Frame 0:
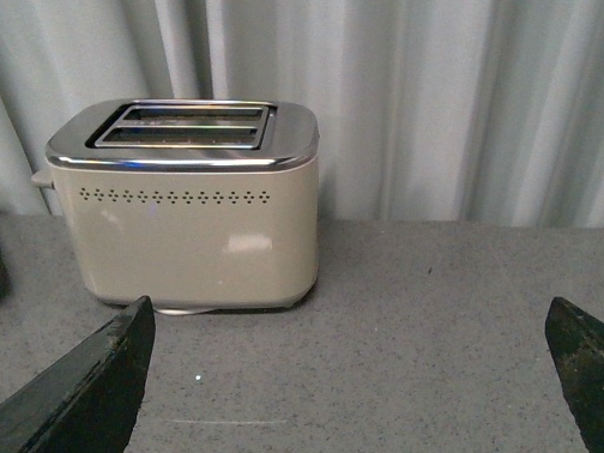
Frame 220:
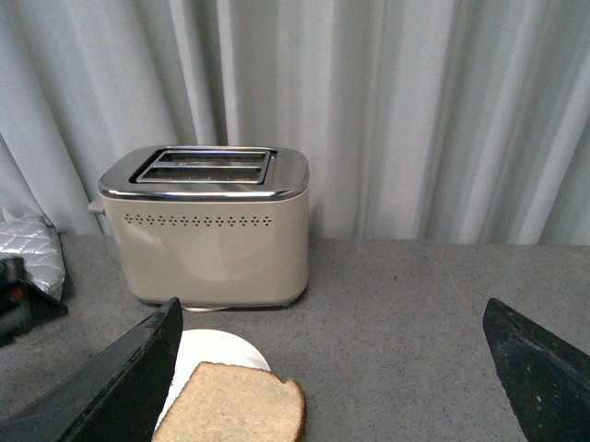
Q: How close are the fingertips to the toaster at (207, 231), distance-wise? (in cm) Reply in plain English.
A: Approximately 34.1 cm.
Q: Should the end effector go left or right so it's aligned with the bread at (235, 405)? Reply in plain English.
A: Left.
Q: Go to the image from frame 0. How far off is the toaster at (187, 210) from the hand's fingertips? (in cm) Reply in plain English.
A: Distance is 34.1 cm.
